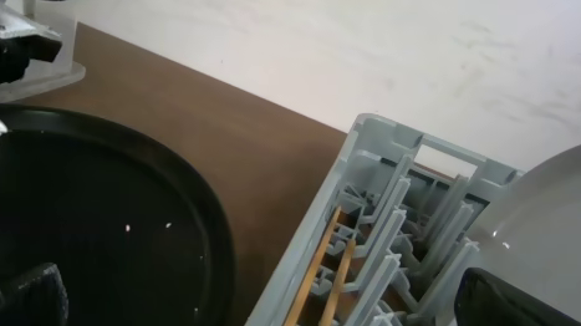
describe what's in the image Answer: A grey dish rack holding a white dish and thin wooden sticks sits on a brown surface next to a round black tray or plate, with a pale wall behind.
Which of the two, the point @ (x=331, y=302) or the plate @ (x=570, y=214), is closer to the fingers of the gripper? Use a full sentence. Answer: Checking the point @ (x=331, y=302) against the plate @ (x=570, y=214), the one nearer my gripper is the point @ (x=331, y=302).
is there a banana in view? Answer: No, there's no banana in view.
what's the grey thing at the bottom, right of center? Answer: a plastic dish rack
